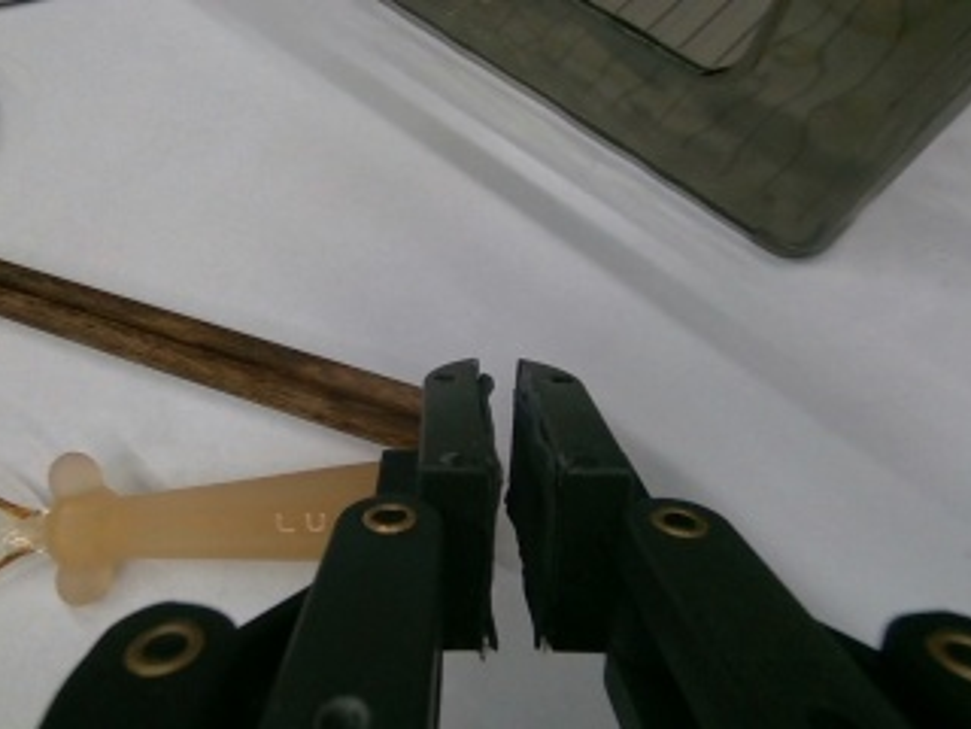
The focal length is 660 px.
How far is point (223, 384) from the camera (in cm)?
13.7
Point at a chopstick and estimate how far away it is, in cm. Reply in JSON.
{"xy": [268, 372], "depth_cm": 13.6}
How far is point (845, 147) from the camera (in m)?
0.123
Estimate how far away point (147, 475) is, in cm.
13.0
